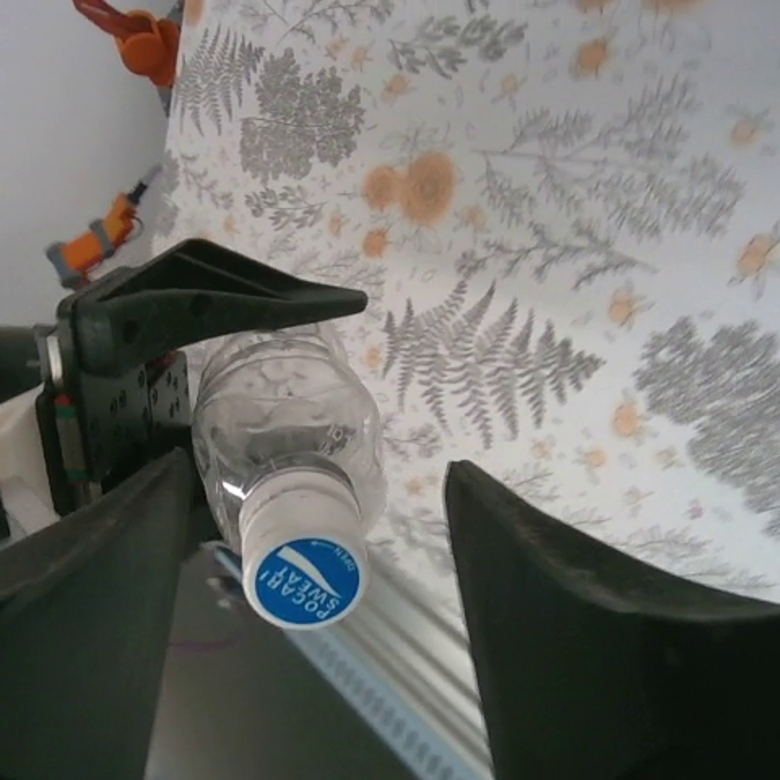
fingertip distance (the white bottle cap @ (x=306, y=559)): 21 mm
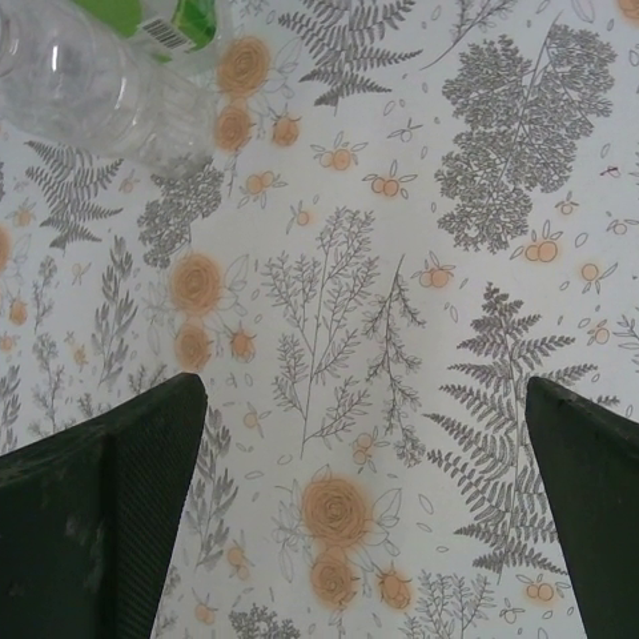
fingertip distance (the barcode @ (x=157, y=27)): 263 mm
